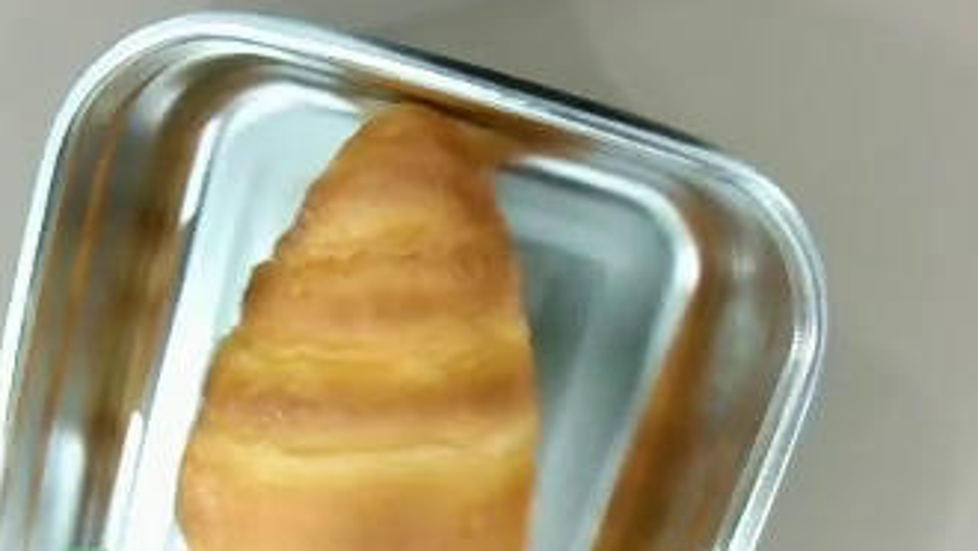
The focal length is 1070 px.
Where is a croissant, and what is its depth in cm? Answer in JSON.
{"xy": [357, 451], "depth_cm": 18.1}
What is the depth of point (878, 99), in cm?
20.2
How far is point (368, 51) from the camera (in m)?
0.154
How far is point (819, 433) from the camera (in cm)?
21.9
